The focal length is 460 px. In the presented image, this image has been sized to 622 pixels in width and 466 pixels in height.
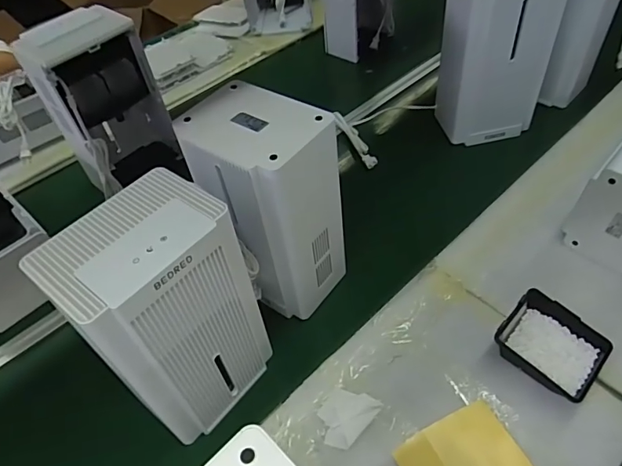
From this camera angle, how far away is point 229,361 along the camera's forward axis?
658mm

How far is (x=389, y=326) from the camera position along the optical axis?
77.3 centimetres

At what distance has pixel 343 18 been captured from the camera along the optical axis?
1.273m

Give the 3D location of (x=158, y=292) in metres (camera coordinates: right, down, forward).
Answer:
(-0.157, 0.061, 0.479)

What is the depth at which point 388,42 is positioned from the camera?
1400mm

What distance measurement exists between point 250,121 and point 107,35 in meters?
0.442

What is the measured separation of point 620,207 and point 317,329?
21.09 inches

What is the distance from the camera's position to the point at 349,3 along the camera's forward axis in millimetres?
1229

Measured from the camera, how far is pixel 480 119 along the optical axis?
3.306 ft

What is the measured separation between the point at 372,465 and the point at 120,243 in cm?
45.1

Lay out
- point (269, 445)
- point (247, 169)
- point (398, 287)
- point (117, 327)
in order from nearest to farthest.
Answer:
point (269, 445)
point (117, 327)
point (247, 169)
point (398, 287)

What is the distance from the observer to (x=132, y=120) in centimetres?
113.2

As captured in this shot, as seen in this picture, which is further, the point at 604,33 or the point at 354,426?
the point at 604,33

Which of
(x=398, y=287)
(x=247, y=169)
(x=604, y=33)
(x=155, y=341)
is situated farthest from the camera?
(x=604, y=33)

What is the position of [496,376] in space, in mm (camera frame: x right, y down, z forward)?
(276, 214, 685)

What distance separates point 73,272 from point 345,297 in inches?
19.39

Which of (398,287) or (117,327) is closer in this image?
(117,327)

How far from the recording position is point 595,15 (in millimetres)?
948

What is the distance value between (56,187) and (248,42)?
0.711 metres

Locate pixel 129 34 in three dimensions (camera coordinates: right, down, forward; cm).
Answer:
(-35.7, -39.2, 91.4)

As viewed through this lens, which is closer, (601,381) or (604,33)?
(601,381)

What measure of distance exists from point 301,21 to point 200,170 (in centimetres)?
102.9

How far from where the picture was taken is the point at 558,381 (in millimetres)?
670
